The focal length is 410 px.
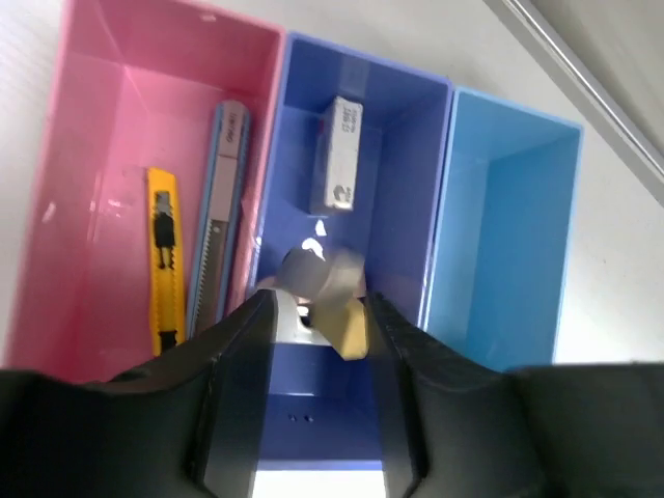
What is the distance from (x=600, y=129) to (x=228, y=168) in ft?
0.897

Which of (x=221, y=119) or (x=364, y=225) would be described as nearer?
(x=221, y=119)

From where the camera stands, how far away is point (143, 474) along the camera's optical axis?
55 millimetres

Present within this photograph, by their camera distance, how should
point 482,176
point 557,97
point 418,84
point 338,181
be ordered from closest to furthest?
point 418,84, point 338,181, point 482,176, point 557,97

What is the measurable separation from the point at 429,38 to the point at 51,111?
0.215 metres

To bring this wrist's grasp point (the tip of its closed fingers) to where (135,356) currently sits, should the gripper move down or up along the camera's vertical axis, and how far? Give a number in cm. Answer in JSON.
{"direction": "down", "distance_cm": 3.4}

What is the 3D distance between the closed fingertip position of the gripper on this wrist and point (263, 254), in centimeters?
7.7

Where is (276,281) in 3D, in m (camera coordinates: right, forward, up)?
(-0.028, 0.197, -0.013)

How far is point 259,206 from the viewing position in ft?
0.497

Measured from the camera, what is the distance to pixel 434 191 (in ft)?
0.568

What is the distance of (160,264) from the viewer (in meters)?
0.199

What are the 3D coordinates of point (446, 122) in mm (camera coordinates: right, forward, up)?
(48, 174, 57)

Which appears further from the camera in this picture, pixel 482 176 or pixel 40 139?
pixel 482 176

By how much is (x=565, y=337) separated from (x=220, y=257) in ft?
0.791

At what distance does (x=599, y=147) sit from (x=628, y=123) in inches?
2.00

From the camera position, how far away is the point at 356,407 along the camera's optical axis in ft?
0.723

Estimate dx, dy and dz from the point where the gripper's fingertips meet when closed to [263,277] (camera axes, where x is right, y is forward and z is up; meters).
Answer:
(-0.032, 0.067, 0.004)

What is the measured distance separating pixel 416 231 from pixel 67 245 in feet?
0.484

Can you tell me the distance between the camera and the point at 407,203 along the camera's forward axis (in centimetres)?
19.6

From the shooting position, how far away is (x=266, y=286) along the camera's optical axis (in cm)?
19.6

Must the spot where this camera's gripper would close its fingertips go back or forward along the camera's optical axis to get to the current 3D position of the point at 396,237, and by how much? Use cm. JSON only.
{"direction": "forward", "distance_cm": 5.1}

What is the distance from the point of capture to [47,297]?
152mm

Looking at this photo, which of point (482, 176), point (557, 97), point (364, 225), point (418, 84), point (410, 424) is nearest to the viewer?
point (410, 424)

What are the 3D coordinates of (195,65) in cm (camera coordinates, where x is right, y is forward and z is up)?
(-6.6, 19.0, 8.9)

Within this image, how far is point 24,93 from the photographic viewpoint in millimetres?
191

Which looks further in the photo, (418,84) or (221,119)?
(221,119)

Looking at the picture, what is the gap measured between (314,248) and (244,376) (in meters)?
0.132
